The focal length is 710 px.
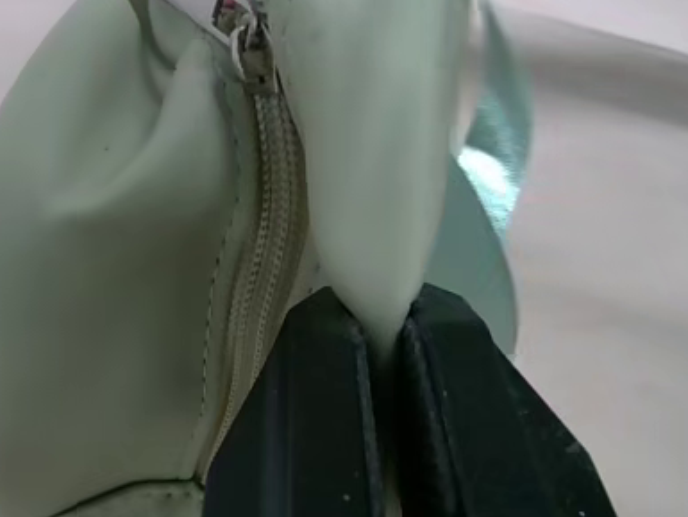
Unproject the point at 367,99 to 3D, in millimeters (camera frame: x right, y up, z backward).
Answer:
(3, 21, -92)

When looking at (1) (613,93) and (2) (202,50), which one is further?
(1) (613,93)

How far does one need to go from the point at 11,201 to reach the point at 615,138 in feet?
1.145

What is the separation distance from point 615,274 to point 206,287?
0.822ft

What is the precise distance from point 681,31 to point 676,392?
303mm

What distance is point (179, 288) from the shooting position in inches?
4.52

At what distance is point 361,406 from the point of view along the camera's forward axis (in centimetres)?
6.5

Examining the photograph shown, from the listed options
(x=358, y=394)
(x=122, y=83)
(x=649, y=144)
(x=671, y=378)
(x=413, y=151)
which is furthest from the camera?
(x=649, y=144)

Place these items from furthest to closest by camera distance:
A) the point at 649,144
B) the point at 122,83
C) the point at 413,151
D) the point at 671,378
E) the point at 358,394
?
the point at 649,144
the point at 671,378
the point at 122,83
the point at 413,151
the point at 358,394

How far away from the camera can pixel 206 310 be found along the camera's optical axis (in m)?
0.116

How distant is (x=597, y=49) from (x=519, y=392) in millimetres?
438

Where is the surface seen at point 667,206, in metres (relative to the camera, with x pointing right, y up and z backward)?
(0.161, 0.026, -0.357)

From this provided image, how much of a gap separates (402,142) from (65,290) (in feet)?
0.200

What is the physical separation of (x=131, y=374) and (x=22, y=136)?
4.4 centimetres

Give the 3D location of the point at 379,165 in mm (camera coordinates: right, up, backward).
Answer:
(5, 12, -88)

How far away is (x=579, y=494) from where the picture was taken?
0.204 ft

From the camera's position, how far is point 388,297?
0.078m

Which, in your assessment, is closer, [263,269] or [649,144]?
[263,269]

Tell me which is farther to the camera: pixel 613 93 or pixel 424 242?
pixel 613 93

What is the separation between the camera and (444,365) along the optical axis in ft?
0.227

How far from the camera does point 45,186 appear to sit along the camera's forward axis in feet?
0.366

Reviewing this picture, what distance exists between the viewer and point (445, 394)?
0.067 metres

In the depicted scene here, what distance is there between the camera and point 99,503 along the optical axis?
0.409ft
